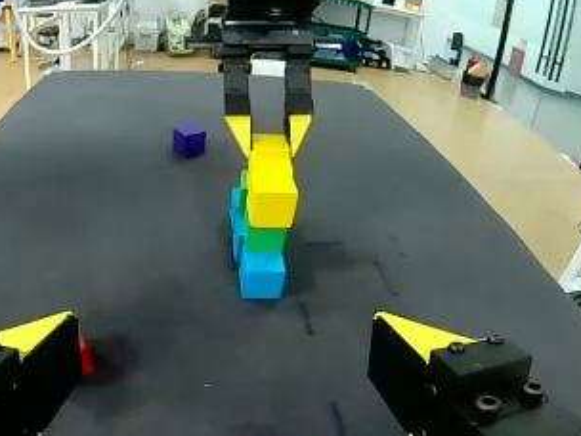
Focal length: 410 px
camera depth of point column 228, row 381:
24.3 cm
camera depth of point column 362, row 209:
43.8 cm
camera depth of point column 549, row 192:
232.6 cm
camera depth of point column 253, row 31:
30.2 cm
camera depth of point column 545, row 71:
326.3 cm
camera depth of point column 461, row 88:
402.0 cm
